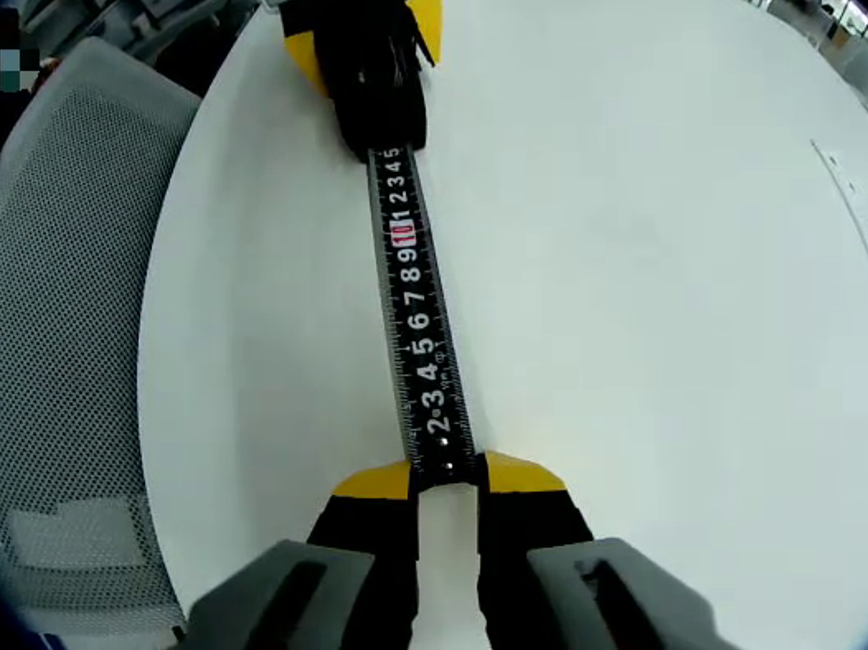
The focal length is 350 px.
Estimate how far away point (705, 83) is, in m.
0.193
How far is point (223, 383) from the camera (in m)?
0.141
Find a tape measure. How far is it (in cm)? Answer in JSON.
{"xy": [431, 400], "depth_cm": 12.2}
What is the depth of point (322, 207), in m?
0.169
